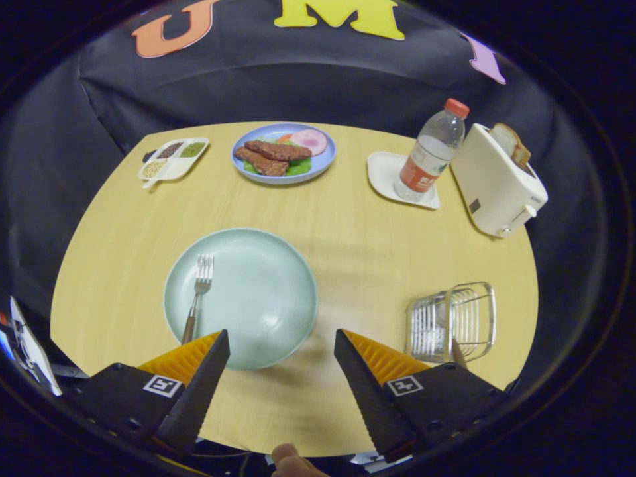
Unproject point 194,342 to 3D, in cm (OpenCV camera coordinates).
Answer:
(-7.5, 7.7, 10.3)

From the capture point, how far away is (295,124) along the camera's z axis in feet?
1.412

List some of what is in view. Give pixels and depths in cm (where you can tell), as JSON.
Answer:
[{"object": "pale green plate", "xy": [258, 298], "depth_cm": 25.7}, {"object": "silver fork", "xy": [199, 291], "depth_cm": 24.7}, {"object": "white toaster", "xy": [497, 179]}, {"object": "water bottle", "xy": [430, 152]}, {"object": "divided condiment tray", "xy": [173, 159], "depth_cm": 37.7}, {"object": "wire cutlery holder", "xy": [450, 321]}]

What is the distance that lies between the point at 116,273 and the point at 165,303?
0.525 ft

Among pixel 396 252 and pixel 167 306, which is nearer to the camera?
pixel 167 306

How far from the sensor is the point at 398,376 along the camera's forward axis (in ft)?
0.251

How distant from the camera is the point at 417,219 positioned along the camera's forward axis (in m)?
0.349

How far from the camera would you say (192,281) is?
0.256 meters

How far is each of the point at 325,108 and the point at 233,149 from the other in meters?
0.346

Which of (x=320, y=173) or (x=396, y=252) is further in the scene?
(x=320, y=173)

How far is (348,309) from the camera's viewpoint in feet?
0.871

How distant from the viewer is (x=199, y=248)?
0.265 meters

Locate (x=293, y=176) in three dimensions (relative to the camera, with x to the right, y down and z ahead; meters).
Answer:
(-0.038, -0.115, 0.331)

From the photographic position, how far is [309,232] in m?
0.322

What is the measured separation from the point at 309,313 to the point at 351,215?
0.188 m

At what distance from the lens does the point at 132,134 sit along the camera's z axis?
0.516 m

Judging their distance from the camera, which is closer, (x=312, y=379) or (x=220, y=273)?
(x=312, y=379)

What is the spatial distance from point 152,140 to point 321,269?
0.690 meters
